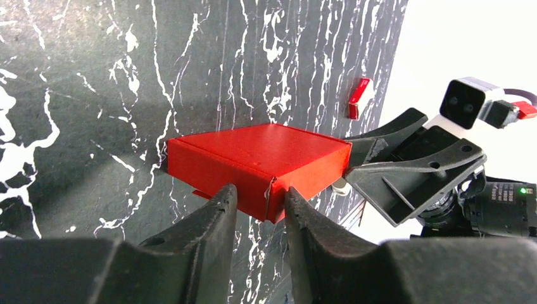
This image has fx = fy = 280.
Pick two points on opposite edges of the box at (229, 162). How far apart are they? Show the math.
True span ≈ 11.2 cm
Opposite edges: (168, 147), (327, 186)
Span in pixels = sqrt((327 - 168)^2 + (186 - 147)^2) = 164 px
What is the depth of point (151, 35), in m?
0.148
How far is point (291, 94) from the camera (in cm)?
29.1
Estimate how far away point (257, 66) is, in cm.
23.1
